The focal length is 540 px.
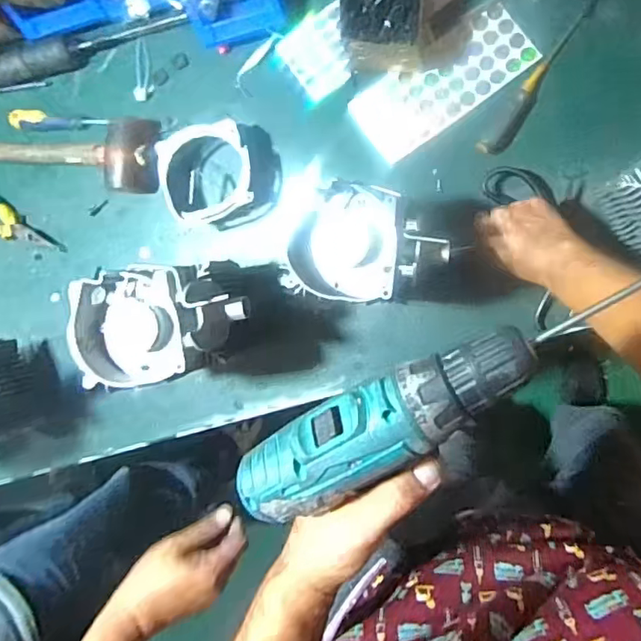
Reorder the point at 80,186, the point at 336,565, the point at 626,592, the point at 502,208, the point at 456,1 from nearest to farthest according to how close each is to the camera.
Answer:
1. the point at 626,592
2. the point at 336,565
3. the point at 502,208
4. the point at 456,1
5. the point at 80,186

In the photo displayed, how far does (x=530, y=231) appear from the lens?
22.24 inches

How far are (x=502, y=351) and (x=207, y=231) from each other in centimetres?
54.7

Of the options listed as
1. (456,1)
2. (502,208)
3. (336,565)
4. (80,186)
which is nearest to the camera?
(336,565)

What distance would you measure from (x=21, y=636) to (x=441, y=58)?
84.1cm

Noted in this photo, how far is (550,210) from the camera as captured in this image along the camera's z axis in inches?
22.05

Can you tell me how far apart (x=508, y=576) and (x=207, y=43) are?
0.711m

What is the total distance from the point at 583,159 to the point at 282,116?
41.3 cm

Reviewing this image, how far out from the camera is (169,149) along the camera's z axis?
28.43 inches

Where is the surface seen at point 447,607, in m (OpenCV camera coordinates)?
(0.086, 0.180, 0.363)

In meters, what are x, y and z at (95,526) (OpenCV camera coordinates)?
(-0.315, 0.290, 0.913)

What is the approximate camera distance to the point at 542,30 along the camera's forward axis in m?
0.632

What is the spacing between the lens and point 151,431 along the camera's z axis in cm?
82.6

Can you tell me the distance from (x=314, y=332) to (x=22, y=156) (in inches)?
19.15

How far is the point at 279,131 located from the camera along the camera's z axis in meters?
0.742

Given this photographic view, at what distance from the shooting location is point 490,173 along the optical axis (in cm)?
65.1

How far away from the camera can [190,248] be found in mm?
756

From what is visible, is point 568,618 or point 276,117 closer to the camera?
point 568,618

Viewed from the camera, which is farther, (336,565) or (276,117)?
(276,117)

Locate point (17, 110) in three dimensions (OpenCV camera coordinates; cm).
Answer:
(-41.3, -30.2, 80.6)

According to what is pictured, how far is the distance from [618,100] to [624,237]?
0.191 metres

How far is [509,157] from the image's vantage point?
0.649 meters

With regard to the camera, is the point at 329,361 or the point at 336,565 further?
the point at 329,361
